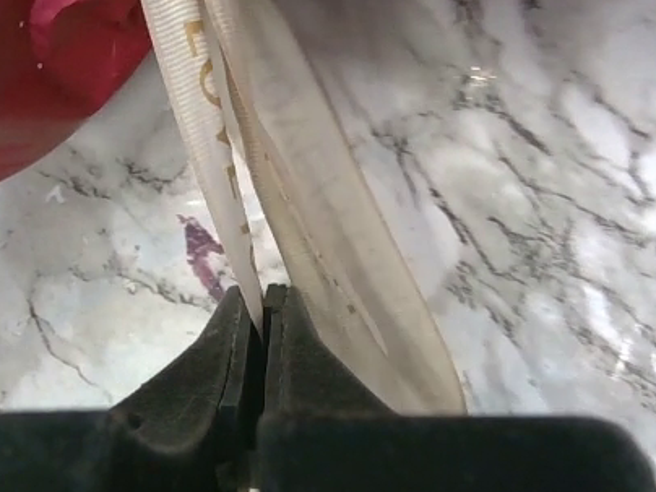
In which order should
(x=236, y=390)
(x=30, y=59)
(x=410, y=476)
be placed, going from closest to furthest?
(x=410, y=476) < (x=236, y=390) < (x=30, y=59)

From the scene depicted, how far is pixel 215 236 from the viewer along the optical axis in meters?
0.182

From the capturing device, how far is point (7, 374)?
0.664 ft

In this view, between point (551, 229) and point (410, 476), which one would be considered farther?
point (551, 229)

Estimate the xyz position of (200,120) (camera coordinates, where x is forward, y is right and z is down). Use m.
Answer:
(0.115, -0.024, -0.023)

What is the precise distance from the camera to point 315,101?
16.7 cm

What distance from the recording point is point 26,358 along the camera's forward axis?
200 mm

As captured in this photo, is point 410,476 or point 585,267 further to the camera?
point 585,267

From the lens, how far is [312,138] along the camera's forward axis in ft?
0.545

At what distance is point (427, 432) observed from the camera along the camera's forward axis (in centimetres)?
3.3

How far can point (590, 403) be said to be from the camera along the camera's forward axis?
0.172 metres

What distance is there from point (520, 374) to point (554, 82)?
0.077m

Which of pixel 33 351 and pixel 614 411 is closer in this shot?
pixel 614 411

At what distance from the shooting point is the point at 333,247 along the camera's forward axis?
0.168 meters

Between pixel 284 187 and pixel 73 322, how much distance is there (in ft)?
0.287

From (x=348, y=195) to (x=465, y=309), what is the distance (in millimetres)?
44

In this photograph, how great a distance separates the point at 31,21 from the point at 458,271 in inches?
4.63

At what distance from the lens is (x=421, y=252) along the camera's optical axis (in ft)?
0.566

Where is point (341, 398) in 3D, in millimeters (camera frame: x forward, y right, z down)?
(82, 2, 19)

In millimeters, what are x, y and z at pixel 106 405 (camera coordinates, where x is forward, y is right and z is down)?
(198, -69, 50)

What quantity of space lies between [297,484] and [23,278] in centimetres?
18.9

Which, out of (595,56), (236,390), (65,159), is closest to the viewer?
(236,390)

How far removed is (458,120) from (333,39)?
3.9 cm
